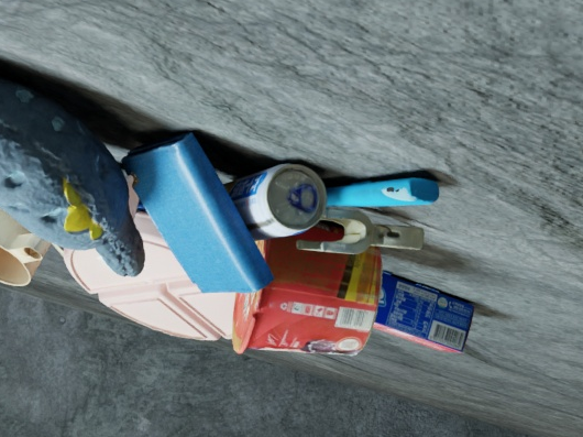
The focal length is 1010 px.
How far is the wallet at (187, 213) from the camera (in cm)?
79.2
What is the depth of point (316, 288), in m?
0.85
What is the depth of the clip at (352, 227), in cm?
81.6
